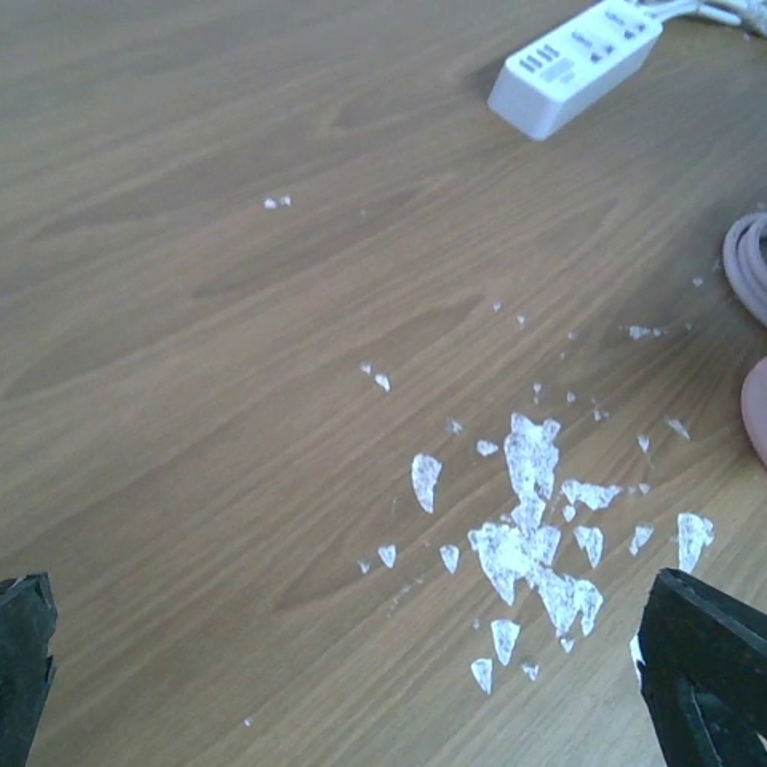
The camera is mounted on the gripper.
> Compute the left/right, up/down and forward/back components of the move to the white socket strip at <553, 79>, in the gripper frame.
Right 5.4in; up 3.2in; forward 15.0in
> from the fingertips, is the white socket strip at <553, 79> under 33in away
Yes
